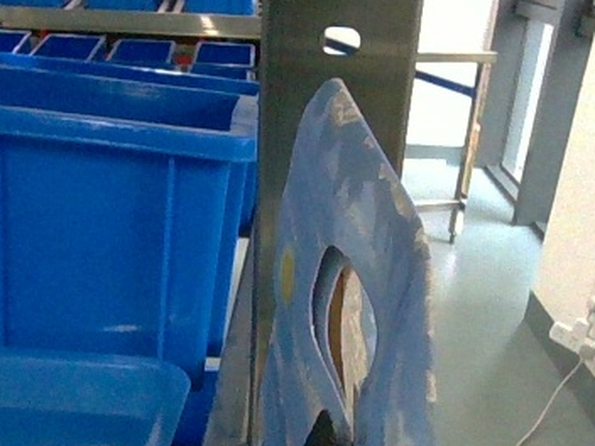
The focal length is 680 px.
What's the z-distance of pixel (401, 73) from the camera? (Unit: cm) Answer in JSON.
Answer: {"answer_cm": 21}
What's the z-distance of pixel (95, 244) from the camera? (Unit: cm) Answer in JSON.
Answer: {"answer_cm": 40}
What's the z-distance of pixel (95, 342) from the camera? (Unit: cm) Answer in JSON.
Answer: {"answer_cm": 41}
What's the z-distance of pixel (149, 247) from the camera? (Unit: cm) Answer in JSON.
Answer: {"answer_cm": 40}
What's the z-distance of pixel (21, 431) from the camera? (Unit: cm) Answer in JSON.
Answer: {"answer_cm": 37}
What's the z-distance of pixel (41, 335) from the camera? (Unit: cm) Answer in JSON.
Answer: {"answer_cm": 41}
